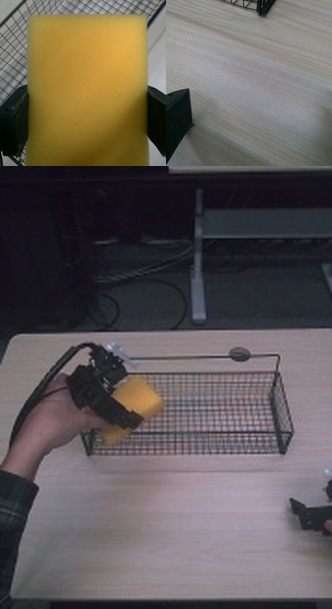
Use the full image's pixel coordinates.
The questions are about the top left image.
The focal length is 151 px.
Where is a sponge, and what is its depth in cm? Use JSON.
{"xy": [88, 90], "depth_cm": 7.6}
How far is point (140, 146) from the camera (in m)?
0.08
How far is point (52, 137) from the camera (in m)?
0.08
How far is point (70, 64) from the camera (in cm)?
7.6
